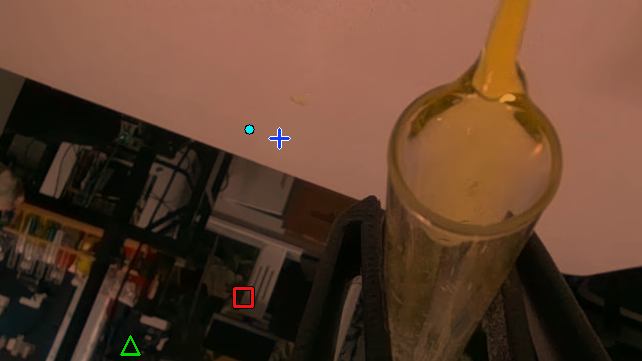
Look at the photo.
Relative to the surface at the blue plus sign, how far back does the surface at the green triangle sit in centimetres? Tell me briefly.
Just about 217.3 centimeters.
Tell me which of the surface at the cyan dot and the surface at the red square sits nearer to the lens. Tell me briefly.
The surface at the cyan dot.
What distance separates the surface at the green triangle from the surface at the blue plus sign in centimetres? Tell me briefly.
Estimated: 238.5 centimeters.
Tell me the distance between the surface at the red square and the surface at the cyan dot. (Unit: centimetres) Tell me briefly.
Best guess: 253.7 centimeters.
